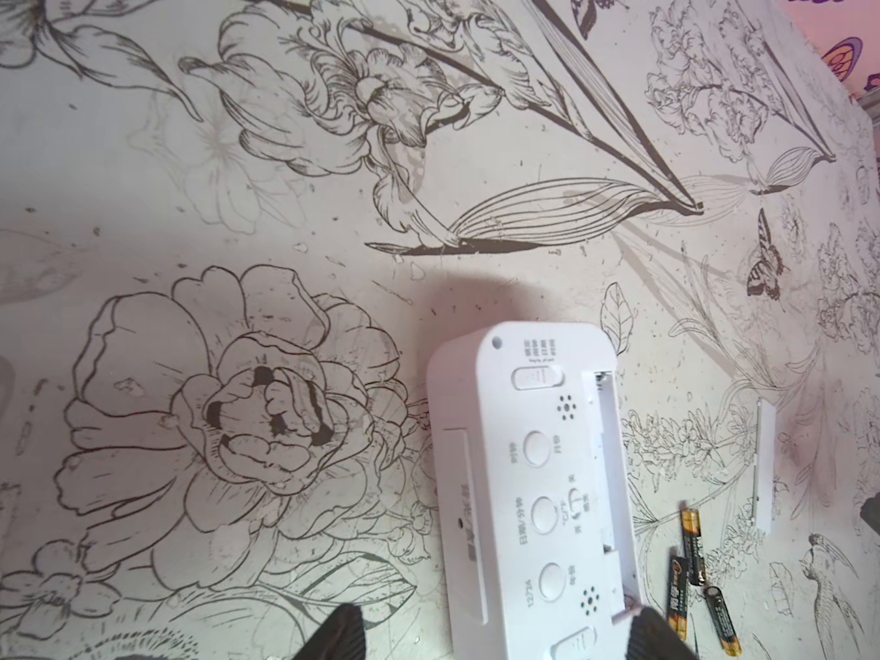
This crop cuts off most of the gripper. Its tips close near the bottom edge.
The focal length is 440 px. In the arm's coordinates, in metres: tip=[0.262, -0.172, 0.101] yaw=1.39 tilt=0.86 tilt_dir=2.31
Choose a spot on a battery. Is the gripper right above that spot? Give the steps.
Battery: at (713, 595)
Spot straight below the gripper: (362, 561)
Gap right in the image ≈ 0.228 m
Gap up in the image ≈ -0.044 m
Image right, in the arm's axes = (cos(yaw), sin(yaw)) = (cos(1.39), sin(1.39)) = (0.180, 0.984)
Image up, in the arm's axes = (-sin(yaw), cos(yaw)) = (-0.984, 0.180)
Move = gap right · image right + gap up · image up = 0.228 · (0.180, 0.984) + (-0.044) · (-0.984, 0.180) = (0.084, 0.216) m
New position = tip + move = (0.262, -0.172) + (0.084, 0.216) = (0.346, 0.044) m
Length of the move = √(0.084² + 0.216²) = 0.232 m
Lined up (within 0.02 m)? 0.232 ≥ 0.02, so no
